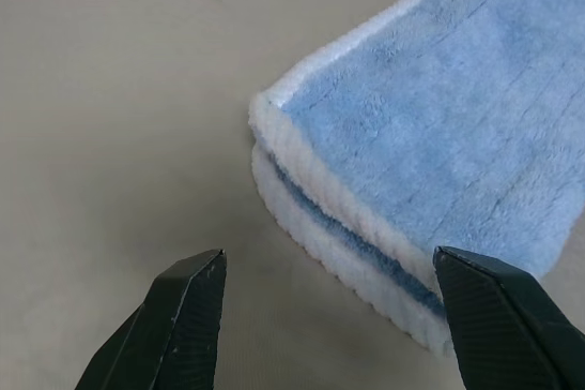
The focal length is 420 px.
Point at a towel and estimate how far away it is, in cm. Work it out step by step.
Location: (460, 123)
Endpoints: (387, 10), (567, 235)
Size in pixels = sqrt((567 - 387)**2 + (235 - 10)**2) = 288 px
Physical size ~ 10.8 cm
Distance = focal length * physical size / size in pixels = 420 * 10.8 / 288 = 15.8 cm
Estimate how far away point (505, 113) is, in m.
0.152
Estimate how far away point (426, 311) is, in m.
0.119
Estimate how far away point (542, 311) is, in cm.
6.8
